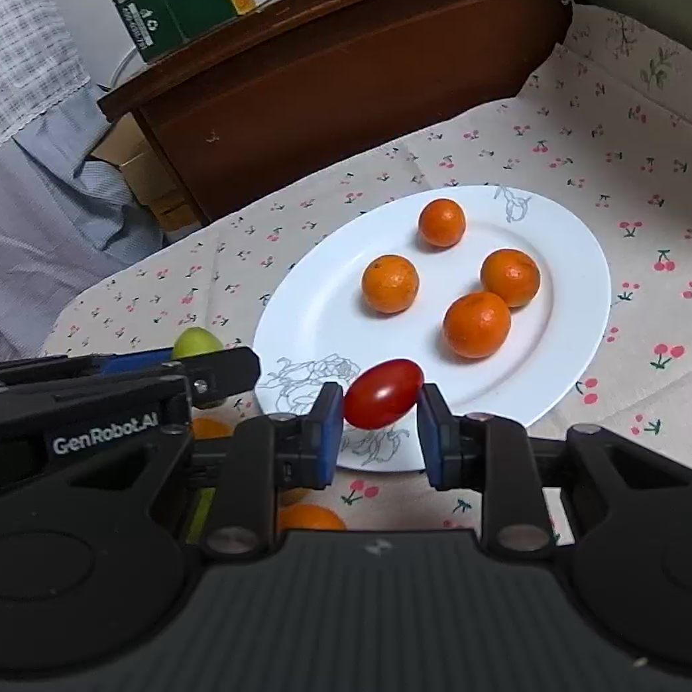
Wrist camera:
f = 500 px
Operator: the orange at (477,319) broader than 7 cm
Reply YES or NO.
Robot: NO
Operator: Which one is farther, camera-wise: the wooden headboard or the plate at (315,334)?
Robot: the wooden headboard
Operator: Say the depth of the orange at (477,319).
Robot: about 22.4 cm
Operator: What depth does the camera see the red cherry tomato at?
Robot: about 14.6 cm
